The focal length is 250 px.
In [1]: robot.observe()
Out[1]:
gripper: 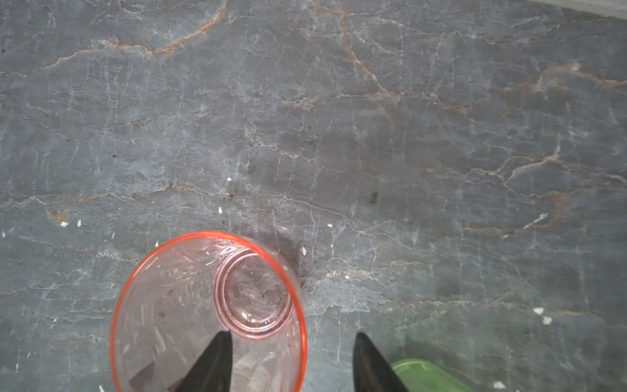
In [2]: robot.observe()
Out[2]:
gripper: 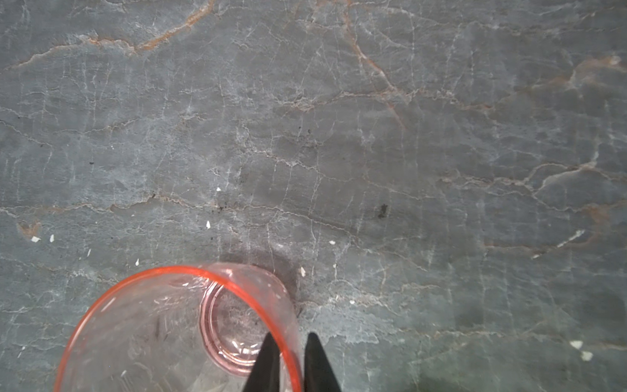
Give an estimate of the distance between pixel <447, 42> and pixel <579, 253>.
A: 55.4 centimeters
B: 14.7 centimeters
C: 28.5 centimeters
B
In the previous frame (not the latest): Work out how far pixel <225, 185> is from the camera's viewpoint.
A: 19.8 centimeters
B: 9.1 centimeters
A
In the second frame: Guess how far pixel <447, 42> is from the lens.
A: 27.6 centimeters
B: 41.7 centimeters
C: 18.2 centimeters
C
